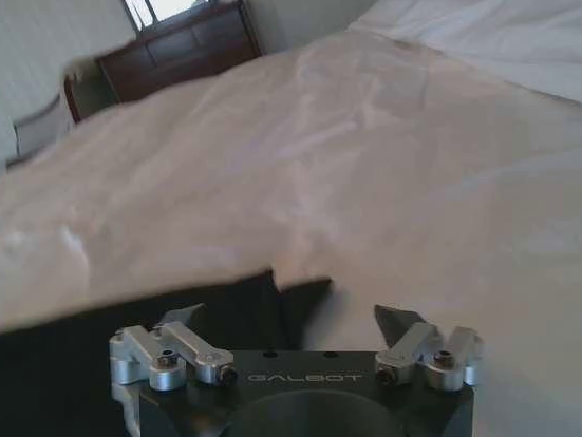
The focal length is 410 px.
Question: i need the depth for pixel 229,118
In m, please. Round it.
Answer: 0.79

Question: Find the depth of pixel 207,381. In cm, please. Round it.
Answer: 12

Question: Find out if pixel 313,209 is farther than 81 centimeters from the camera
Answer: No.

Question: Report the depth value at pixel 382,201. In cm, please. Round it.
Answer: 35

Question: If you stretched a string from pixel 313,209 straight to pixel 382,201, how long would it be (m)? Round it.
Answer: 0.07

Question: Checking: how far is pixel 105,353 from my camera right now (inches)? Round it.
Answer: 11

